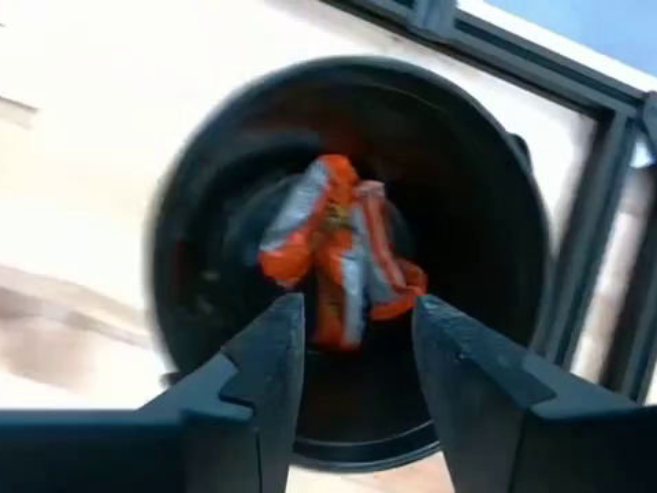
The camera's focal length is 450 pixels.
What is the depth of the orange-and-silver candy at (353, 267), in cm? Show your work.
Actual size: about 9.1 cm
Edge pixels: (292, 187), (391, 318)
Apparent size = sqrt((391 - 292)^2 + (318 - 187)^2) = 164 px
Distance from the camera = focal length * actual size / apparent size = 450 * 9.1 / 164 = 25.0 cm
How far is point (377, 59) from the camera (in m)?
0.162
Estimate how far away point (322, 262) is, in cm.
24.3
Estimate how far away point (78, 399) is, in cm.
24.8
